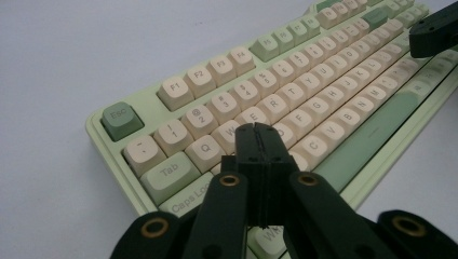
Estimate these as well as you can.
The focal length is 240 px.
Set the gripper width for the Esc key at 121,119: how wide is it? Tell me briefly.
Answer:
The Esc key at 121,119 has a width of 0.8 inches.
